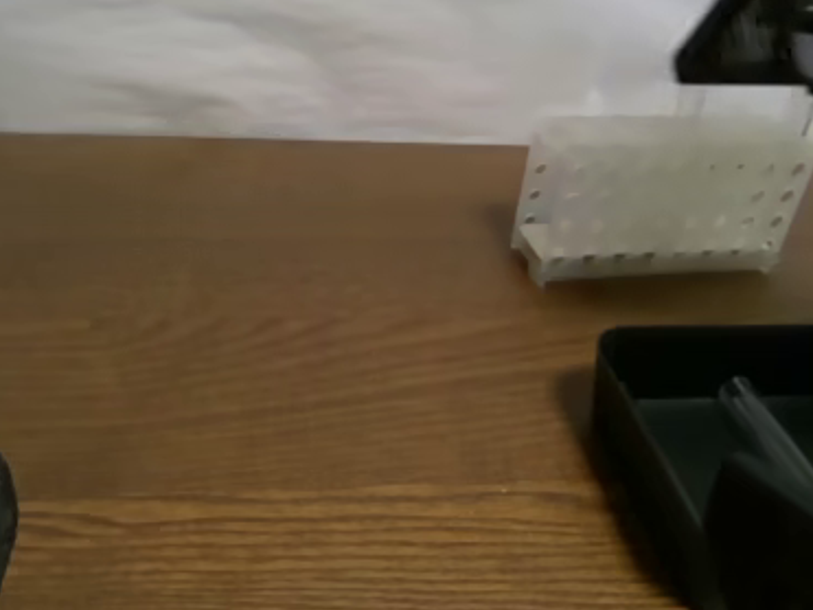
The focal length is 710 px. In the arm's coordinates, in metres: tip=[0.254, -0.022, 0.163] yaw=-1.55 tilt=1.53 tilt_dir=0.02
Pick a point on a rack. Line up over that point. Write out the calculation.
Rack: at (667, 198)
Where the gripper would land: below the picture
Error right in the picture: about 0.180 m
Error up in the picture: about 0.341 m
Picture right, in the arm's axes = (cos(yaw), sin(yaw)) = (cos(-1.55), sin(-1.55)) = (0.021, -1.000)
Picture up, in the arm's axes = (-sin(yaw), cos(yaw)) = (1.000, 0.021)
Move = error right * picture right + error up * picture up = 0.180 * (0.021, -1.000) + 0.341 * (1.000, 0.021) = (0.345, -0.173) m
Goal = tip + move = (0.254, -0.022) + (0.345, -0.173) = (0.599, -0.195) m
Length of the move = sqrt(0.345^2 + (-0.173)^2) = 0.386 m
Lined up before the move (within 0.02 m)? 0.386 >= 0.02, so no
